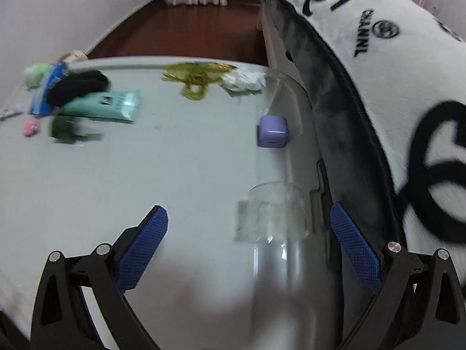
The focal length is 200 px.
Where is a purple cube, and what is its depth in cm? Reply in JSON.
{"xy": [271, 131], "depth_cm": 21.6}
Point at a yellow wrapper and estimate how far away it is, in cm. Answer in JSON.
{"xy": [194, 76], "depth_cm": 25.3}
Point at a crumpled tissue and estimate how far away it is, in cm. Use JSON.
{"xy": [244, 80], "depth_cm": 24.8}
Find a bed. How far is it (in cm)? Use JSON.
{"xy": [395, 86], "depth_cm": 10.3}
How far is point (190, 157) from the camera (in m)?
0.203
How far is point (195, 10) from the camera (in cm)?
140.2
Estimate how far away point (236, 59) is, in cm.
100.9
